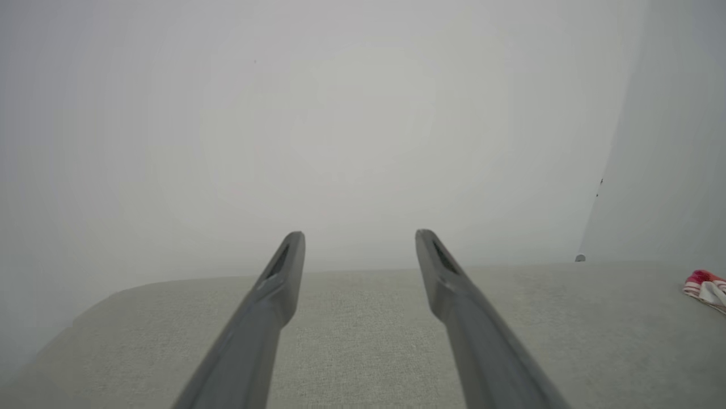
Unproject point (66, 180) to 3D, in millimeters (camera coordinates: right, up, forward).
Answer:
(-543, 23, 492)

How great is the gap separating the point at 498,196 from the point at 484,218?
0.194ft

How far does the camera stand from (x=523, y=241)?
68.7 cm

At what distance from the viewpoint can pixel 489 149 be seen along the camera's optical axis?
0.597 m

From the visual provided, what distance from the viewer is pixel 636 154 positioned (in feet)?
2.193

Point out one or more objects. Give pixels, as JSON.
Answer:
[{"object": "garment", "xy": [705, 285]}]

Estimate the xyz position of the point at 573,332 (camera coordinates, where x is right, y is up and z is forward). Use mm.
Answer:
(245, -161, 314)

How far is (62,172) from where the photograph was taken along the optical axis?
48.7 cm

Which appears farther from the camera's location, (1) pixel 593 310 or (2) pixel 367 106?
(2) pixel 367 106

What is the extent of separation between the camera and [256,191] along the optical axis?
552 millimetres

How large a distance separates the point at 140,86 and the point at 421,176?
1.753ft

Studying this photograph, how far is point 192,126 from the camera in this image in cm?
49.5

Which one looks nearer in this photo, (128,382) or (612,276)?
(128,382)

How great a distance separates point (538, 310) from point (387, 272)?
212mm

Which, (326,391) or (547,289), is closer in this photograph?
(326,391)

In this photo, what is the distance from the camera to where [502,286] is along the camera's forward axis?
1.332 ft

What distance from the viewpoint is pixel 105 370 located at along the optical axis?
28.2 cm

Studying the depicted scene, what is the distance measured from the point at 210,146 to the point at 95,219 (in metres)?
0.275
